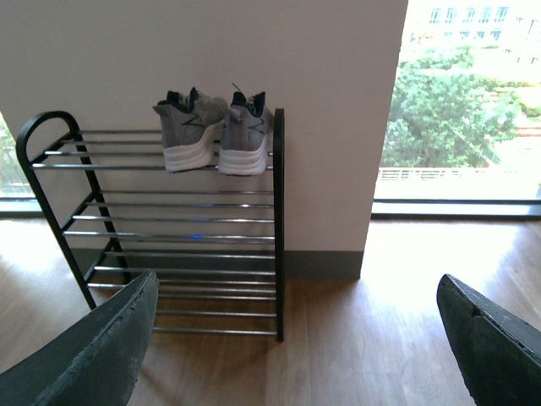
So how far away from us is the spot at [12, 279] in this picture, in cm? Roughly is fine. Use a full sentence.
The distance from the camera to the spot at [12, 279] comes out to 103cm.
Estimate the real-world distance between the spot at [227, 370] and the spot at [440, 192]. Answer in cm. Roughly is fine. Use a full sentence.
The 3D distance between the spot at [227, 370] and the spot at [440, 192] comes to 105cm.
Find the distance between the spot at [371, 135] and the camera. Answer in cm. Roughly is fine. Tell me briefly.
The depth of the spot at [371, 135] is 70cm.
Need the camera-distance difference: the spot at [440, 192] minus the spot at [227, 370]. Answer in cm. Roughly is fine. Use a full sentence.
The spot at [440, 192] is farther from the camera than the spot at [227, 370] by 55cm.
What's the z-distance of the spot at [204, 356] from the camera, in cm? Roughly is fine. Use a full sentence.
The estimated depth of the spot at [204, 356] from the camera is 81cm.
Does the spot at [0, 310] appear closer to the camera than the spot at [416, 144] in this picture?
yes
